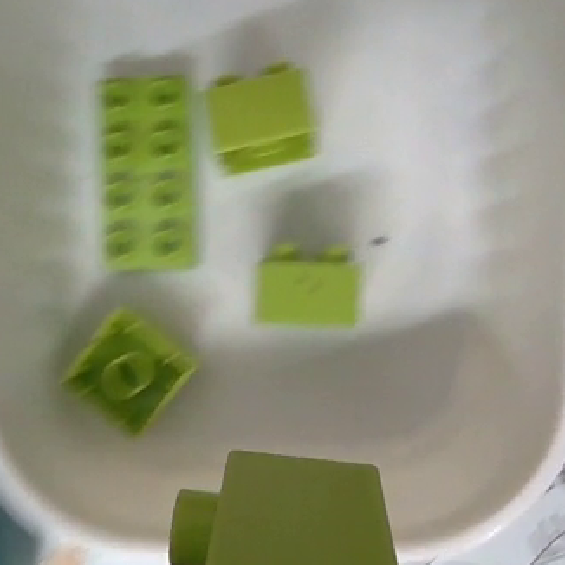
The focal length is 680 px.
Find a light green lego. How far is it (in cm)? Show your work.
Position in the image: (149, 210)
Edges: (144, 79), (151, 269)
Size in the image = sqrt((151 - 144)^2 + (269 - 79)^2) = 190 px
Actual size ≈ 6.2 cm
Depth = focal length * actual size / size in the image = 680 * 6.2 / 190 = 22.2 cm
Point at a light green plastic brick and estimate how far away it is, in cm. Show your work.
Position in the image: (130, 371)
Edges: (92, 343), (168, 401)
Size in the image = sqrt((168 - 92)^2 + (401 - 343)^2) = 96 px
Actual size ≈ 3.1 cm
Depth = focal length * actual size / size in the image = 680 * 3.1 / 96 = 22.0 cm
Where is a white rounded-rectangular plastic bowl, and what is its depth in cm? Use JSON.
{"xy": [446, 54], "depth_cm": 22.2}
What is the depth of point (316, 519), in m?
0.08
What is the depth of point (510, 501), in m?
0.17
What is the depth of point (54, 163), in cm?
21.9
